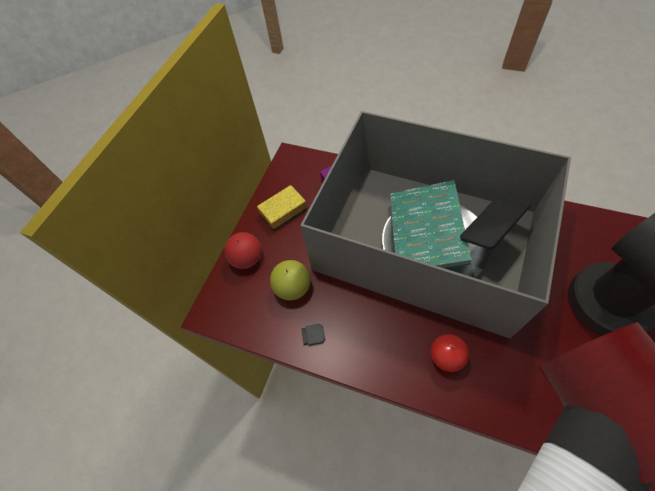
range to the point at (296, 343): 0.737 m
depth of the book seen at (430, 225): 0.771 m
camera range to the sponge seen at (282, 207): 0.861 m
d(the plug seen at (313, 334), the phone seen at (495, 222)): 0.400 m
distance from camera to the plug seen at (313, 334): 0.736 m
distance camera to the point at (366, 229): 0.850 m
